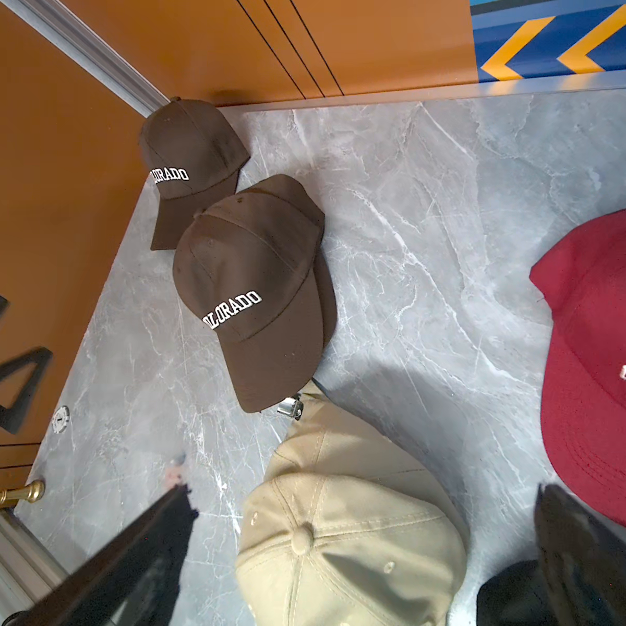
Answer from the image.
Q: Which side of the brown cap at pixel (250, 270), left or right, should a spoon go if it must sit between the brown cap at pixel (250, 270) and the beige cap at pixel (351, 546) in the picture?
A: right
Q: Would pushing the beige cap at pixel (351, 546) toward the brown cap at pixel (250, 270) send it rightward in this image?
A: no
